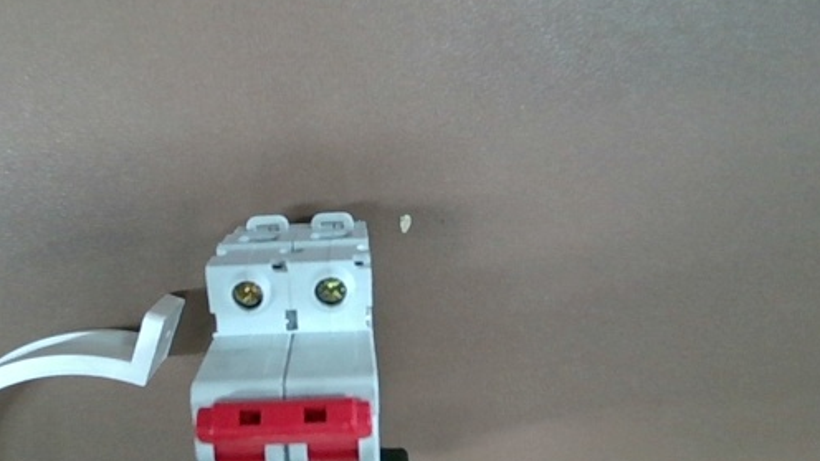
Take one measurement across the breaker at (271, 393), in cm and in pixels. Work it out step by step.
Actual span ≈ 3.6 cm
Edge pixels: (190, 396), (377, 390)
Apparent span = √((377 - 190)² + (396 - 390)²) = 187 px
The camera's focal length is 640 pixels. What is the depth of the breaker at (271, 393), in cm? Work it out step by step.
Depth = focal length · actual span / apparent span = 640 · 3.6 / 187 = 12.3 cm
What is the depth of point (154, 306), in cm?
17.9
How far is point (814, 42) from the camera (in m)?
0.167
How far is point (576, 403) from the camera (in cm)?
19.4
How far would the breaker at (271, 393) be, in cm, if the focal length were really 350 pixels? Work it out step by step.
Depth = focal length · actual span / apparent span = 350 · 3.6 / 187 = 6.7 cm
